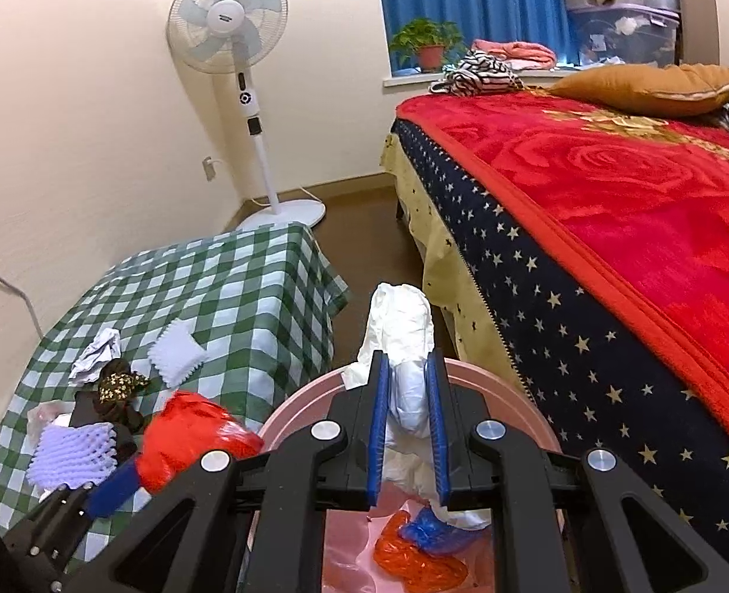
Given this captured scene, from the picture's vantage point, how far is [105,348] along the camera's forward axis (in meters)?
0.393

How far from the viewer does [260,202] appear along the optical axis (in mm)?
1610

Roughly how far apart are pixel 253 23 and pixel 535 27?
1.778 metres

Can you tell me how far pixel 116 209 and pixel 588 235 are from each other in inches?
36.86

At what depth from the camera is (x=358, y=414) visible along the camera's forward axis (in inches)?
3.59

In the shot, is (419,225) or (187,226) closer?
(419,225)

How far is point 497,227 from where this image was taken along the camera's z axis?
29.6 cm

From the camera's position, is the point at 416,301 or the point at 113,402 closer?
the point at 416,301

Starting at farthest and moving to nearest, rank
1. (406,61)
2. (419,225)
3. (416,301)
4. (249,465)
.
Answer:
(406,61), (419,225), (416,301), (249,465)

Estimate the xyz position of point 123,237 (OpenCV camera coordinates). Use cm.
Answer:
(-60.4, -13.3, 74.5)

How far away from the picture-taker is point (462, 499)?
2.57 inches

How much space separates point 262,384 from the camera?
335mm

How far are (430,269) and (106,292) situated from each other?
0.588 meters

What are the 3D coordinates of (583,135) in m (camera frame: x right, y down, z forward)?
(0.280, -0.209, 0.373)

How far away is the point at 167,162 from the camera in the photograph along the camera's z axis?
38.36 inches

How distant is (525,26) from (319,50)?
1399mm

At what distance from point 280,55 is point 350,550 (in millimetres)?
1613

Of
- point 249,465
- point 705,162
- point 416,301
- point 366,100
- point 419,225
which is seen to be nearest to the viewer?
point 249,465

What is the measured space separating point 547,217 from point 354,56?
141.7 centimetres

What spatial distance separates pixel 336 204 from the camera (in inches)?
63.56

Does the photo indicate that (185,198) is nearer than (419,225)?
No

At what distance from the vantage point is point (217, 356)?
36.4 centimetres

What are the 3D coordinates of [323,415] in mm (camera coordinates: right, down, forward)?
(-41, 113, 332)
